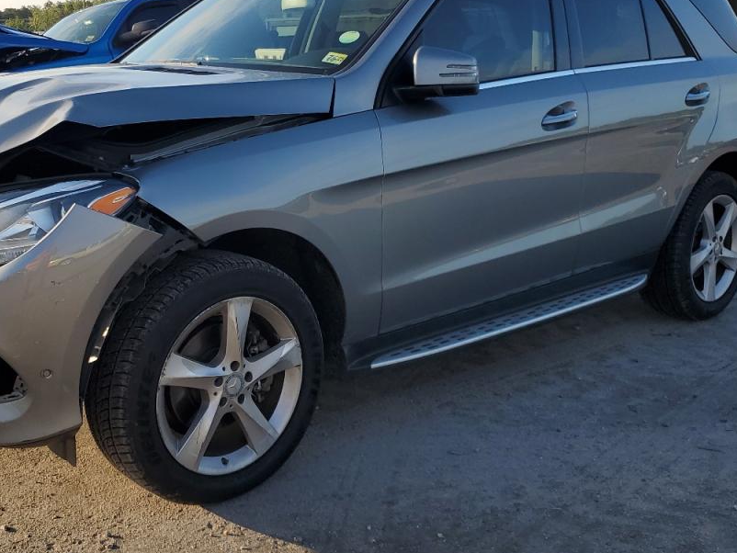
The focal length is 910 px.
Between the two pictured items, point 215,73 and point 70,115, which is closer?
point 70,115

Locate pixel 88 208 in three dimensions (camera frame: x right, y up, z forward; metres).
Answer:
(-0.84, 0.20, 2.66)

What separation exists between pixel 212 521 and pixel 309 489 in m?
0.39

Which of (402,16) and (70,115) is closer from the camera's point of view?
(70,115)

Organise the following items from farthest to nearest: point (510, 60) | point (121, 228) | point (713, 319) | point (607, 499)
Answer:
point (713, 319), point (510, 60), point (607, 499), point (121, 228)

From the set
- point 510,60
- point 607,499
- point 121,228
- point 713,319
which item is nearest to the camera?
point 121,228

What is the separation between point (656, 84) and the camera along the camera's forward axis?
4672 millimetres

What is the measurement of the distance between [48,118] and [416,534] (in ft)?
5.85

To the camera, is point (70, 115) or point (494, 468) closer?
point (70, 115)

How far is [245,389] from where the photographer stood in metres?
3.12

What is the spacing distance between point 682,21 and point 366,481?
3.19m

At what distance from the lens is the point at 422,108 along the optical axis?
3544 millimetres

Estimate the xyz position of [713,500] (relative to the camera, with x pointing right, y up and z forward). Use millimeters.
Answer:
(1204, -783, 3337)

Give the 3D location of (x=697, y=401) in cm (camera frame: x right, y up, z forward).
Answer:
(145, -55, 421)

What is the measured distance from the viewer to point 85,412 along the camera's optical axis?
300cm

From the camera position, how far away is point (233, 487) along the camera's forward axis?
3151mm

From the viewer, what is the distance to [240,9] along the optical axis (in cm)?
426

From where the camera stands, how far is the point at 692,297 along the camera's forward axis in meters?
5.15

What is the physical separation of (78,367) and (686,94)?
353 centimetres

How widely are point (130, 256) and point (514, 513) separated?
1567 mm

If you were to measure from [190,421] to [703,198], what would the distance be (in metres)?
3.27

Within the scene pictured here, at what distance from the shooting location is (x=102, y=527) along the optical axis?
2.99 meters

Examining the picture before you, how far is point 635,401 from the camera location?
4184mm
